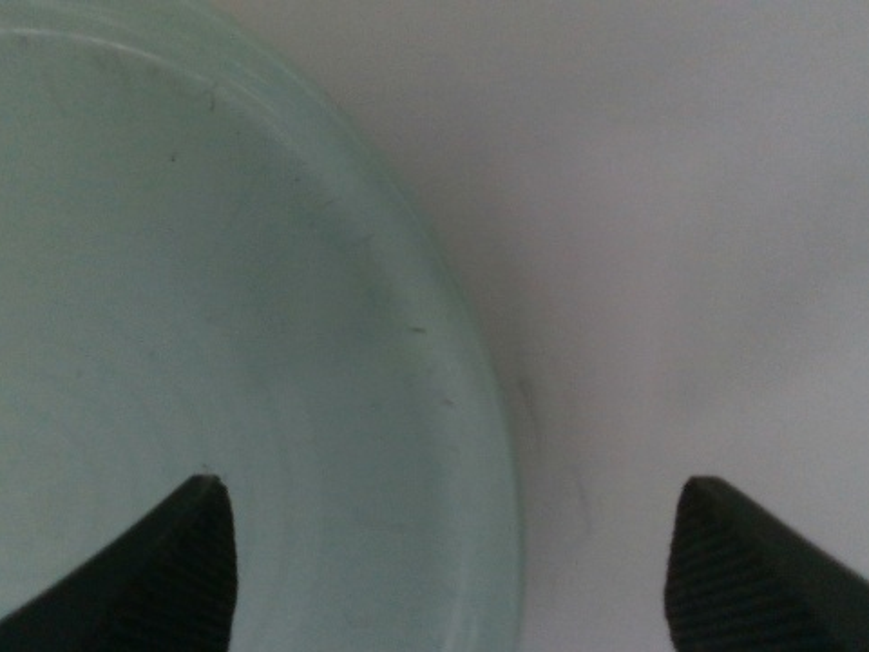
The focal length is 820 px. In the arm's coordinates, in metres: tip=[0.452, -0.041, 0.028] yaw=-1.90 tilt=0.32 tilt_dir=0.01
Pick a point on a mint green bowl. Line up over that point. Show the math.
Mint green bowl: pixel (143, 305)
Going straight down, the gripper lands at: (450, 513)
Offset right in the picture ≈ -0.055 m
Offset up in the picture ≈ 0.036 m
Picture right, in the arm's axes = (cos(yaw), sin(yaw)) = (cos(-1.90), sin(-1.90)) = (-0.323, -0.946)
Picture up, in the arm's axes = (-sin(yaw), cos(yaw)) = (0.946, -0.323)
Move = offset right * picture right + offset up * picture up = -0.055 * (-0.323, -0.946) + 0.036 * (0.946, -0.323) = (0.052, 0.040) m
New position = tip + move = (0.452, -0.041) + (0.052, 0.040) = (0.504, -0.001) m
Distance to move = sqrt(0.052^2 + 0.040^2) = 0.066 m
Lined up before moving (within 0.02 m)? 0.066 >= 0.02, so no
